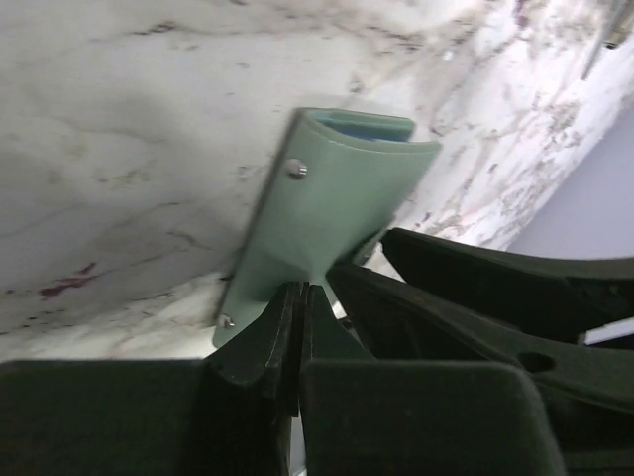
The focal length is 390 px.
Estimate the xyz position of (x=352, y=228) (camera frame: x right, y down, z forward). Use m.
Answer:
(0.012, -0.005, 0.146)

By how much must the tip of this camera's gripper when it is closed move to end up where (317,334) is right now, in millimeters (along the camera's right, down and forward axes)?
(6, 3, -59)

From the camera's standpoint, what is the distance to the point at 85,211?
9.1 centimetres

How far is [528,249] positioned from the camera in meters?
0.722

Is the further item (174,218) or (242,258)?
(242,258)

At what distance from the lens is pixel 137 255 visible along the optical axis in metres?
0.111

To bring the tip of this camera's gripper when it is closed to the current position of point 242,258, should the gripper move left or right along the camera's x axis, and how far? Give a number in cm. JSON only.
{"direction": "left", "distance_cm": 2.3}

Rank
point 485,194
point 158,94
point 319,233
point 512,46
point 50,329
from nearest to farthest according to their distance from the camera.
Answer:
point 158,94, point 50,329, point 319,233, point 512,46, point 485,194

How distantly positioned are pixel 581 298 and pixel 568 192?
2.085 feet

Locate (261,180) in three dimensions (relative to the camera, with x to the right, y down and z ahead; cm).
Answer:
(-1.9, -2.0, 12.7)

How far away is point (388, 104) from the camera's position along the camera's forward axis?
0.148 m

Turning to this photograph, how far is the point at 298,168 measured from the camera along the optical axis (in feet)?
0.397

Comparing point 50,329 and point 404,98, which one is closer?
point 50,329

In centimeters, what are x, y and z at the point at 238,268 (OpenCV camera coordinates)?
(-3.2, 1.0, 15.1)

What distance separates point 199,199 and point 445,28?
107mm

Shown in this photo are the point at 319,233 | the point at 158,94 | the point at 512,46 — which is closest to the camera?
the point at 158,94

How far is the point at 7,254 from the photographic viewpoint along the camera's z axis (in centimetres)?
8.5

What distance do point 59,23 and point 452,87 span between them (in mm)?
153

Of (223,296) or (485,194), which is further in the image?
(485,194)

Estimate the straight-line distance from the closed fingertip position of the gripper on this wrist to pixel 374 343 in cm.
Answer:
3.6

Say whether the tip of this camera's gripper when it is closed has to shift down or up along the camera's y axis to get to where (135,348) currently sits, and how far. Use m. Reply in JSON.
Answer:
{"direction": "down", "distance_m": 0.020}

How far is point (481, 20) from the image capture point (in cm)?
15.3

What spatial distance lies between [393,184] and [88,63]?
10.1 cm

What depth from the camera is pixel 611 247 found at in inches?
25.55

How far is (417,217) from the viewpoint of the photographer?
0.258 m

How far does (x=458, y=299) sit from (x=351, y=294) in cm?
5.4

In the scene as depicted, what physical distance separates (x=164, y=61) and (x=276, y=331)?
2.53 inches
